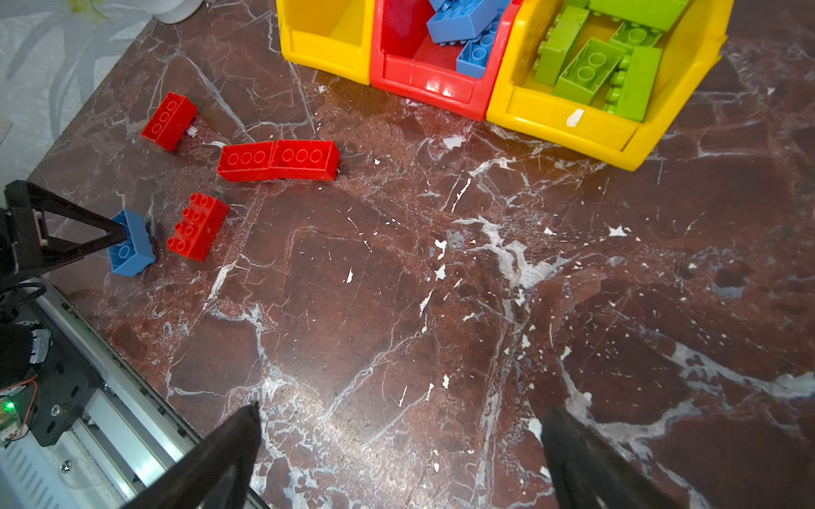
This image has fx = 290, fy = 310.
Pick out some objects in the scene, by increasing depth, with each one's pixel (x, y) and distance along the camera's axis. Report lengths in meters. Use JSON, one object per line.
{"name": "green toy brick", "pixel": [628, 98], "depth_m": 0.220}
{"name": "yellow plastic bin", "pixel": [520, 102], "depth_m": 0.229}
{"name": "green toy brick", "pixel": [582, 79], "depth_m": 0.241}
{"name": "green toy brick", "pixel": [560, 39], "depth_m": 0.245}
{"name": "green toy brick", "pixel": [630, 35], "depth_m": 0.248}
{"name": "red plastic bin", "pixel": [406, 62], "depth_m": 0.263}
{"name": "blue toy brick", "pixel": [473, 61], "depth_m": 0.272}
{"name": "red toy brick", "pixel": [318, 160], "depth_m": 0.283}
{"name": "red toy brick", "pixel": [193, 238], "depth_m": 0.295}
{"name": "red toy brick", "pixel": [250, 162], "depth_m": 0.303}
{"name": "red toy brick", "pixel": [175, 113], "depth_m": 0.348}
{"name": "yellow plastic bin", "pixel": [333, 36], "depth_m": 0.355}

